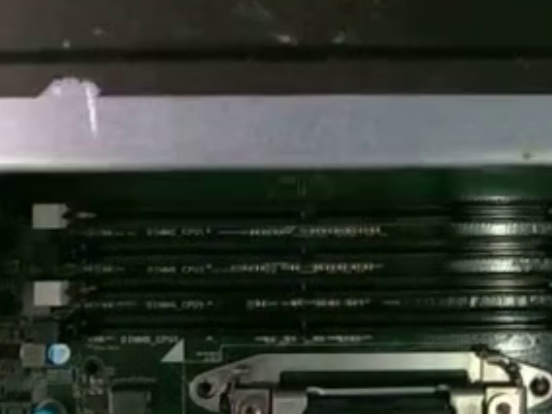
The surface at 300,280 lies at roughly 21.9 cm from the camera.
The surface at 502,230 has a depth from the camera of 22.3 cm.
A straight line from the surface at 144,208 to the surface at 22,10 would be 15.0 cm long.
Of the surface at 144,208 and the surface at 113,168, the camera is closer to the surface at 113,168.
From the look of it, the surface at 527,226 is 22.3 cm from the camera.
Along the camera's viewing axis, the surface at 275,247 is 21.8 cm out.
The surface at 275,247 and the surface at 502,230 are 6.4 cm apart.
